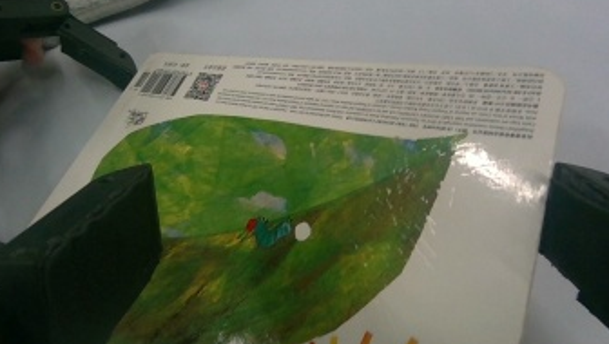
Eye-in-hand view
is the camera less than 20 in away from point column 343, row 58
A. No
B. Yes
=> B
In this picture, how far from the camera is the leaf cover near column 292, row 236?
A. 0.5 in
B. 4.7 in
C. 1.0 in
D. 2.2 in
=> B
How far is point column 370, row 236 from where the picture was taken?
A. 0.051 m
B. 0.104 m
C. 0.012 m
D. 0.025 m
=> B
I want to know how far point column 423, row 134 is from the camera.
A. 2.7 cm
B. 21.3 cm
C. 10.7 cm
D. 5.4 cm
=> C
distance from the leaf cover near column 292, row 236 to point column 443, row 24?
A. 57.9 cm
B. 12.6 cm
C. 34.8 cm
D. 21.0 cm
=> B
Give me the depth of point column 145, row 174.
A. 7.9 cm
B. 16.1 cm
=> A
